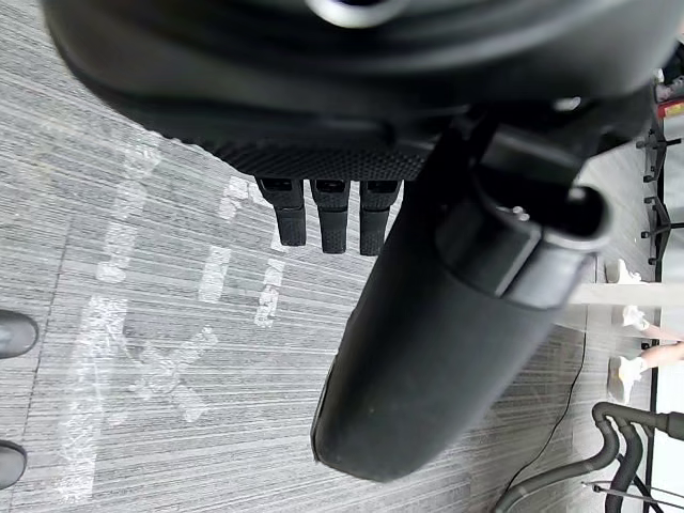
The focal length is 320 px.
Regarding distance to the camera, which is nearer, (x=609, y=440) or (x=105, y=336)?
(x=105, y=336)

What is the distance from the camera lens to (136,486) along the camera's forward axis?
52.4 cm

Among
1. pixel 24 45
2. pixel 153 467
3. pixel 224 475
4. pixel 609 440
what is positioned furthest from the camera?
pixel 609 440

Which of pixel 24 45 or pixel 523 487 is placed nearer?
pixel 24 45

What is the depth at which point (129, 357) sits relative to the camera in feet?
1.713

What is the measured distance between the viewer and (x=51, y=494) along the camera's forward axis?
1.491 ft

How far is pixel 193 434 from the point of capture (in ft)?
1.908

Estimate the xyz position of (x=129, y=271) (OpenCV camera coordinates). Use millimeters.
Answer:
(-371, 0, 520)

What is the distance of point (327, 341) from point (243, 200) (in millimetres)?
371

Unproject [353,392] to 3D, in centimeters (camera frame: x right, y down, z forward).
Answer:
(-0.1, 2.3, 6.1)

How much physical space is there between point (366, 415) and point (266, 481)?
2.483 feet

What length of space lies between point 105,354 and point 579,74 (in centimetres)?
64.5

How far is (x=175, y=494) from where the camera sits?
22.07 inches

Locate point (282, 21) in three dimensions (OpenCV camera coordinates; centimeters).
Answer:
(-0.8, -2.7, 3.5)

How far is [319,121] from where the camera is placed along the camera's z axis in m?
0.048

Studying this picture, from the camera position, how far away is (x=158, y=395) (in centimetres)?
54.7

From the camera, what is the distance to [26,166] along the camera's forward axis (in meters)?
0.436

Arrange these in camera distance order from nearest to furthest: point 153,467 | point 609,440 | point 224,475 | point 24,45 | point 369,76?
point 369,76 < point 24,45 < point 153,467 < point 224,475 < point 609,440

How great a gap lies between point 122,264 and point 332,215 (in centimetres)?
50.8

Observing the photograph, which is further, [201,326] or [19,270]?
[201,326]

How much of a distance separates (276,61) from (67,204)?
23.70 inches

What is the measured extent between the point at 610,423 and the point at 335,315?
0.956 meters

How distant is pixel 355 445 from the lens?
67 millimetres
